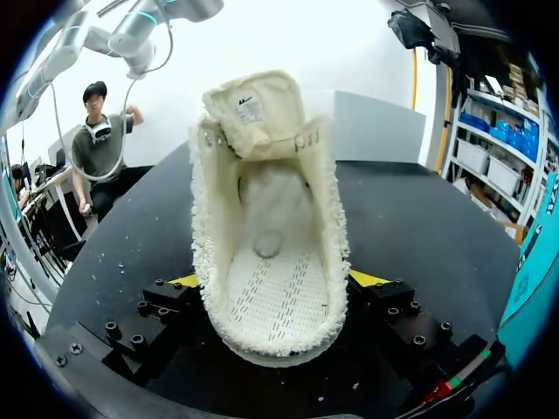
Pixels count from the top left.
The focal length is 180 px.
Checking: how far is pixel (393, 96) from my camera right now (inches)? 50.5 inches
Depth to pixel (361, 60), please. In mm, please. 1151 millimeters
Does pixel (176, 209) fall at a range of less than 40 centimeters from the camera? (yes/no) yes
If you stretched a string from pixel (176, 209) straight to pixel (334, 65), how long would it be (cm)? 167.8 centimeters
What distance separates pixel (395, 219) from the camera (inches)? 7.2 inches
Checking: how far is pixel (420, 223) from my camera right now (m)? 0.174 meters
